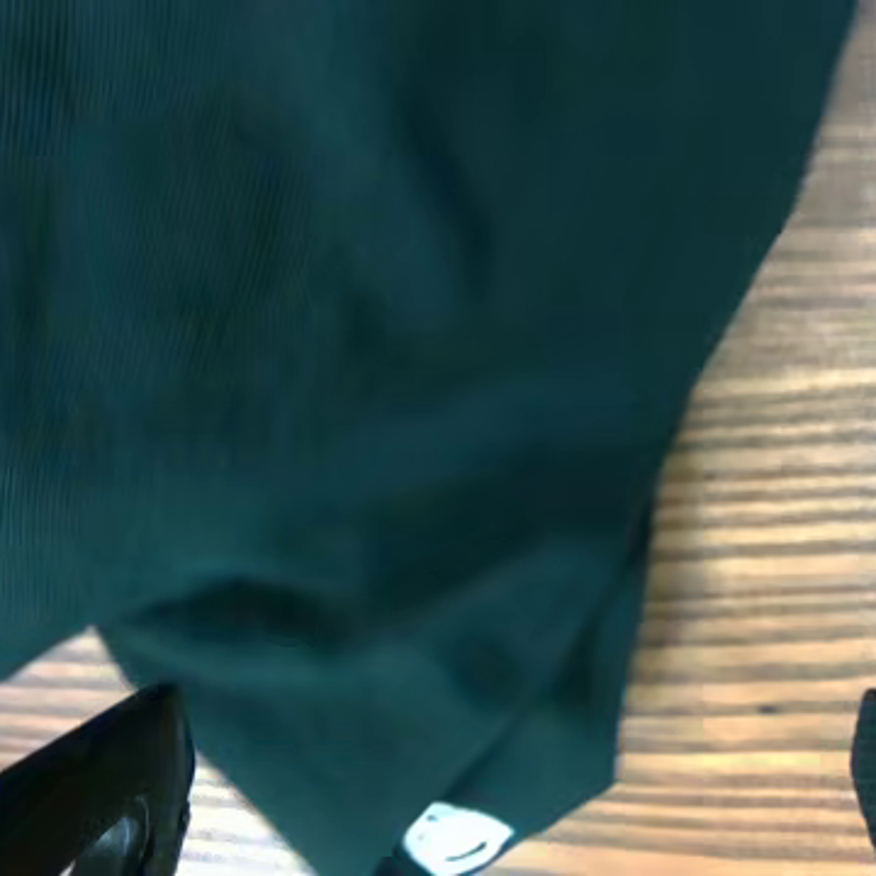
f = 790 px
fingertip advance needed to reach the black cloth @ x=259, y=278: 0.042 metres
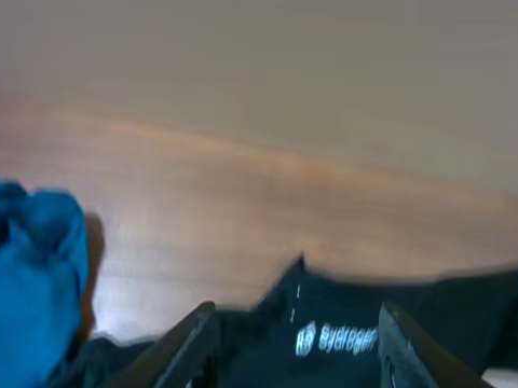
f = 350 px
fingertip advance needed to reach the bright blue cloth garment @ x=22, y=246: 0.222 metres
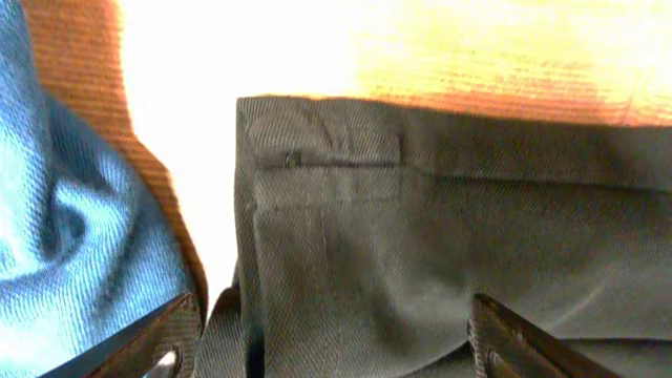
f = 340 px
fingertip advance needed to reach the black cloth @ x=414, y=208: 0.016 metres
